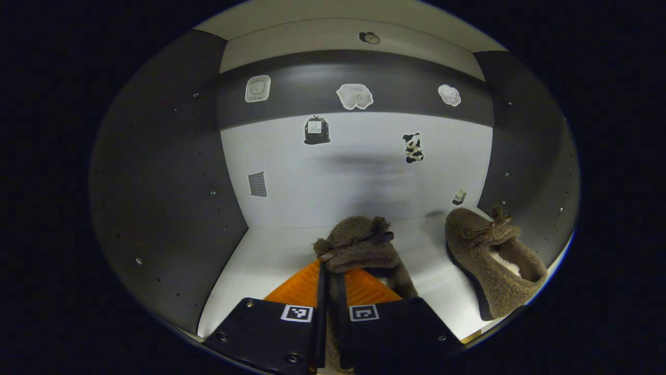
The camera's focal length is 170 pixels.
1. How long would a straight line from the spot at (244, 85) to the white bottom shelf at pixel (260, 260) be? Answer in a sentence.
The vector from the spot at (244, 85) to the white bottom shelf at pixel (260, 260) has a length of 30.9 cm.
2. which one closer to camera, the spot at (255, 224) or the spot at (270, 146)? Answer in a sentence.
Comparing the spot at (255, 224) and the spot at (270, 146), the smaller distance from the camera belongs to the spot at (270, 146).
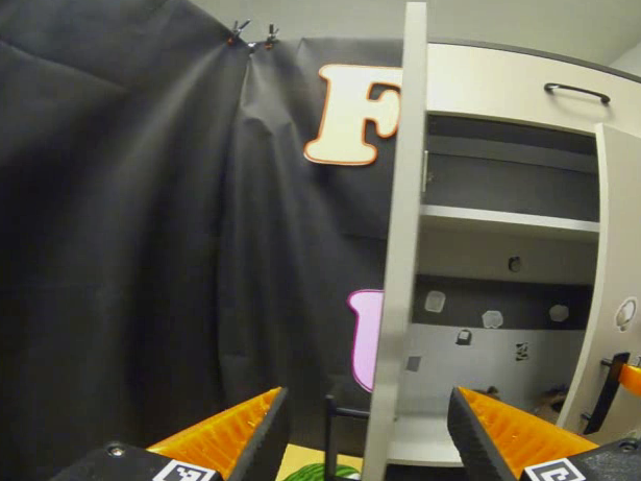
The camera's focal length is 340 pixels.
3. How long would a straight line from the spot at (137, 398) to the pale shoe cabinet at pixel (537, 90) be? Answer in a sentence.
The vector from the spot at (137, 398) to the pale shoe cabinet at pixel (537, 90) has a length of 95.4 cm.
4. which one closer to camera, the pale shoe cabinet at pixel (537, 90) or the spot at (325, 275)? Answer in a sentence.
Comparing the pale shoe cabinet at pixel (537, 90) and the spot at (325, 275), the smaller distance from the camera belongs to the pale shoe cabinet at pixel (537, 90).
